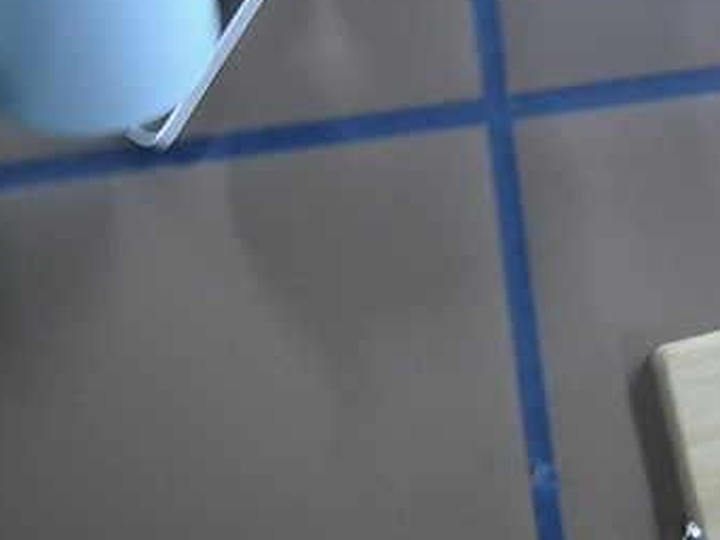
Pixel (666, 359) has a depth from the camera of 34.1 cm.
Pixel (562, 176) sits 35.8 cm from the camera.
From where the picture was taken, pixel (376, 488) is about 35.8 cm away.
Pixel (87, 370) sits 36.8 cm from the camera.
Pixel (186, 13) sits 25.8 cm from the camera.
